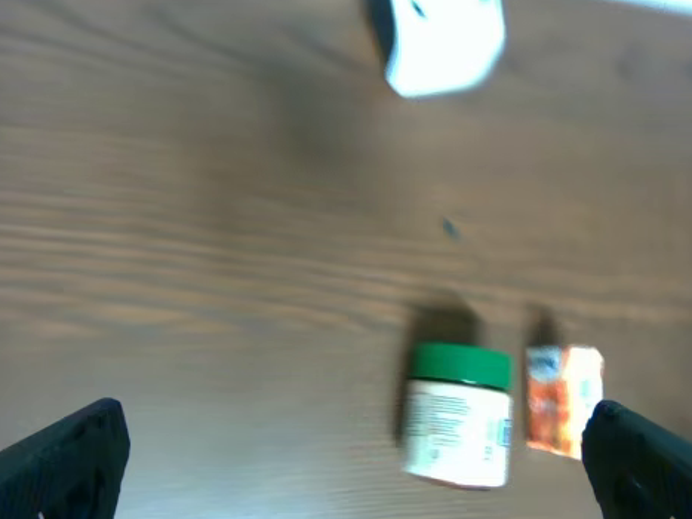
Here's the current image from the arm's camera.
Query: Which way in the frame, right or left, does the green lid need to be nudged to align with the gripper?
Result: Left.
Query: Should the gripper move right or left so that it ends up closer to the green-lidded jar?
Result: Right.
